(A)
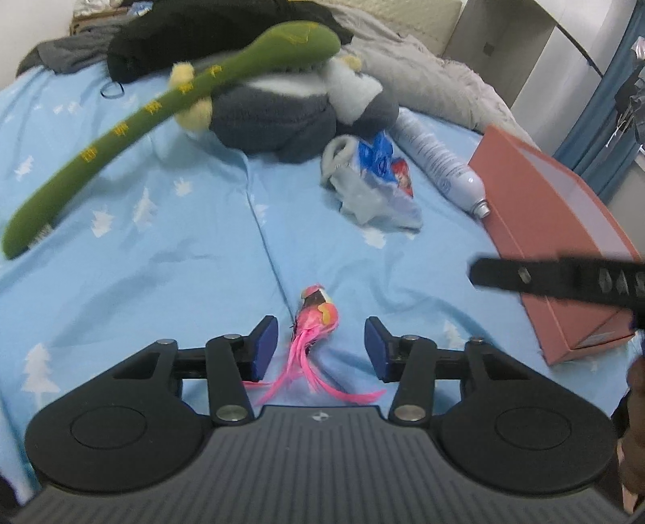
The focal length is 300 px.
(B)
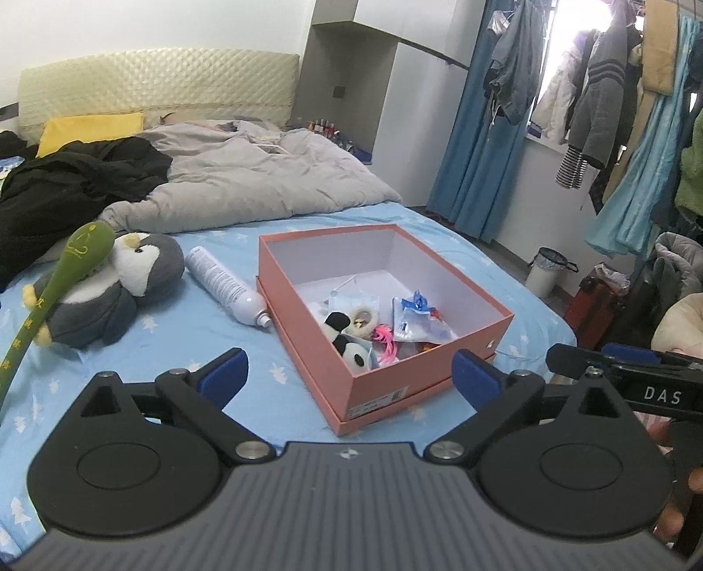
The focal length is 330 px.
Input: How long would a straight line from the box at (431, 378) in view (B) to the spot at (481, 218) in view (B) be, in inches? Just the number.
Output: 86
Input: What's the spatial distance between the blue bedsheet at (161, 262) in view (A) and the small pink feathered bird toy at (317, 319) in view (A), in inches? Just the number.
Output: 5
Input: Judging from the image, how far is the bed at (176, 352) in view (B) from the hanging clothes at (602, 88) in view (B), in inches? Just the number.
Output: 54
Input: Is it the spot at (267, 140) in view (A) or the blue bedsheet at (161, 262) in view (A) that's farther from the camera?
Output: spot at (267, 140) in view (A)
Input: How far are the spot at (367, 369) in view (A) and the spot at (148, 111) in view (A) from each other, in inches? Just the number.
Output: 11
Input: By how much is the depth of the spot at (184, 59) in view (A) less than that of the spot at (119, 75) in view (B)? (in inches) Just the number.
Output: 32
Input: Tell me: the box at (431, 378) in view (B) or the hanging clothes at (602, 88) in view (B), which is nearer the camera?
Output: box
